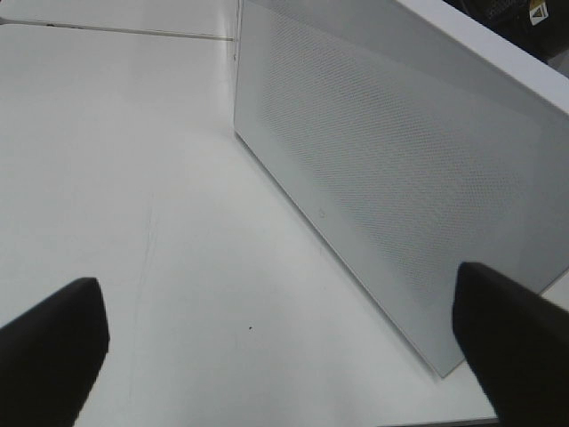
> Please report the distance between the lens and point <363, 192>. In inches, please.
Point <363, 192> has a depth from the camera of 13.0 inches.
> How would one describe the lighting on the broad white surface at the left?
Bright and fairly even
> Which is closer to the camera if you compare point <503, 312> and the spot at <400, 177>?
Of point <503, 312> and the spot at <400, 177>, the camera is closer to point <503, 312>.
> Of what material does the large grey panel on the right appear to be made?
Metal
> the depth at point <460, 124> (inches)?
Measured from the camera, point <460, 124> is 9.3 inches away.
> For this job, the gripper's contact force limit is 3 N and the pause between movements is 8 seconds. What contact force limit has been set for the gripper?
A limit of 3 N
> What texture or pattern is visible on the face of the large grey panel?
It is covered with a fine, regular pattern of small dots.
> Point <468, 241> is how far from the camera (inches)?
Point <468, 241> is at a depth of 10.3 inches.
